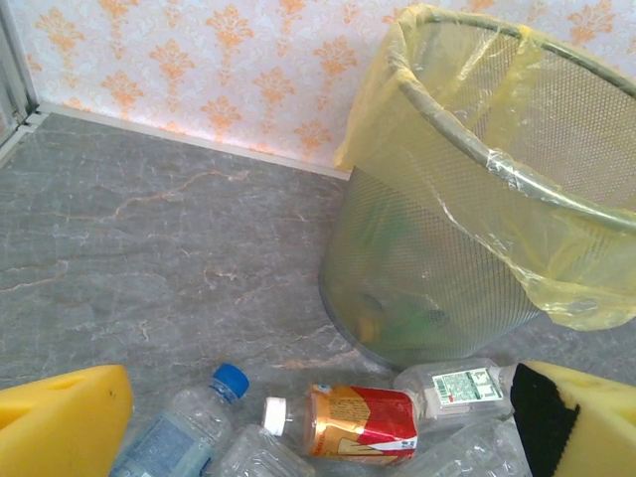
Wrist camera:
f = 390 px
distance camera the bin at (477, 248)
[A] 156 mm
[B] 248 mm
B
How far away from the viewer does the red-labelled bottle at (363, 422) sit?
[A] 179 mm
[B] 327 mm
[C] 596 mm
B
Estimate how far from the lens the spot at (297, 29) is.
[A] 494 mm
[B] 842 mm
A
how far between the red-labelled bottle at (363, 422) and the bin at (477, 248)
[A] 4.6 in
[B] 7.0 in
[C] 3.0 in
B
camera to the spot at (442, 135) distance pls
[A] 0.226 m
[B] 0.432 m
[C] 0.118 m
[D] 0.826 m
A
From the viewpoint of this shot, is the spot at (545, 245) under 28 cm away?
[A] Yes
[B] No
A
